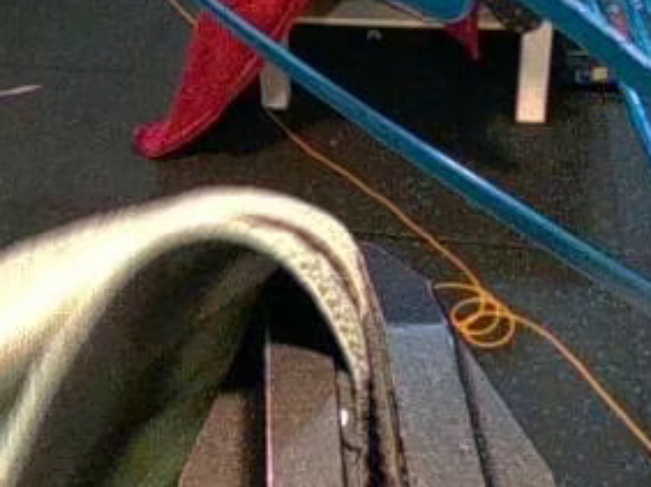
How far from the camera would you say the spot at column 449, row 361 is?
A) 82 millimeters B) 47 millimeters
A

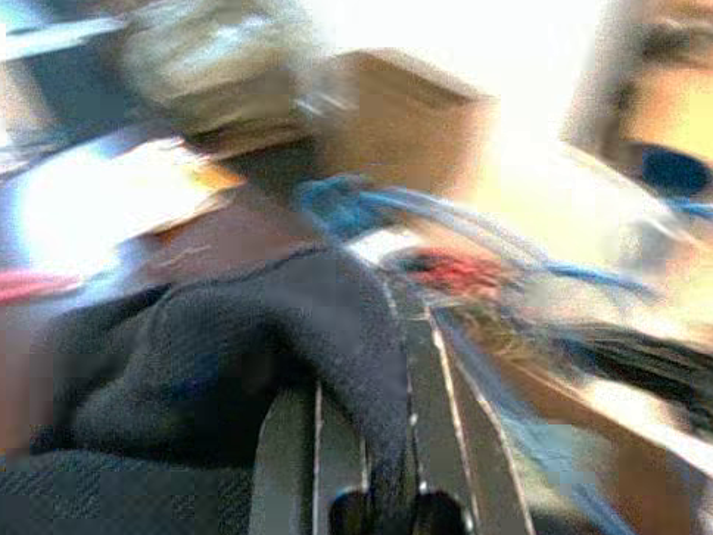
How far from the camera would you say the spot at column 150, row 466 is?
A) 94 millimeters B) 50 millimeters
A

